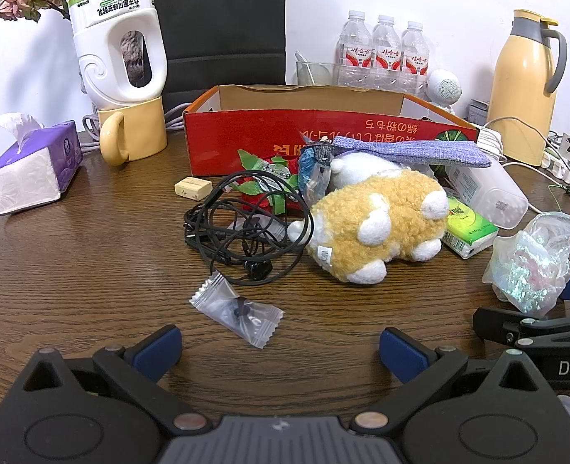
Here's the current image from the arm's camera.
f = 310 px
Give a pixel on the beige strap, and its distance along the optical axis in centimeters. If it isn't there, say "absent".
absent

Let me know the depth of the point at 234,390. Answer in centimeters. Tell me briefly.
The distance from the camera to the point at 234,390 is 12.9 cm.

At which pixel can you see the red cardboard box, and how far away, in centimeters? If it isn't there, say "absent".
267,132, 29.4 cm

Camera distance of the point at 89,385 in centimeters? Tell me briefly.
The point at 89,385 is at a depth of 7.6 cm.

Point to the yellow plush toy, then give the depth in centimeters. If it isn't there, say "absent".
379,221, 16.4 cm

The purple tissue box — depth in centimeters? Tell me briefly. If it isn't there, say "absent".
The purple tissue box lies at roughly 25.6 cm from the camera.

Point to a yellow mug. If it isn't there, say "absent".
134,130

